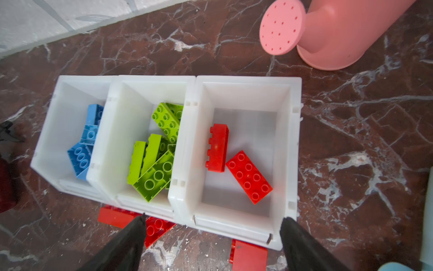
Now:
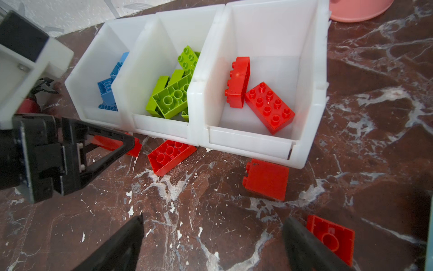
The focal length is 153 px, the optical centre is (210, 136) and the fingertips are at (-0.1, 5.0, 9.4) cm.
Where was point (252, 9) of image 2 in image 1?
[225, 86]
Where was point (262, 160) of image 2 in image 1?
[245, 241]
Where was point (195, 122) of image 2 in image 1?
[180, 214]
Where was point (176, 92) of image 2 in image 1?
[157, 174]
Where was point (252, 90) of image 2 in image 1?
[231, 162]
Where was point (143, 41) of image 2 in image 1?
[111, 116]
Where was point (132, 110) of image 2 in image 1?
[114, 192]
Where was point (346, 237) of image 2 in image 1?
out of view
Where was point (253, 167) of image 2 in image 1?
[237, 251]
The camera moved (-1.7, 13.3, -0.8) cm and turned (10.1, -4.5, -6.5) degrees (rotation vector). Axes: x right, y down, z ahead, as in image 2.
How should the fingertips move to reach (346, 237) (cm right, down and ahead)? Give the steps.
In image 1: out of view, so can't triangulate
Depth ≈ 13.4 cm
Right of the camera ≈ 11.9 cm
Down from the camera ≈ 8.3 cm
From the fingertips = (right, down, depth) − fingertips = (11.9, 8.3, 13.4) − (-0.1, 5.0, 9.4) = (12.0, 3.3, 4.0) cm
Between the fingers? no
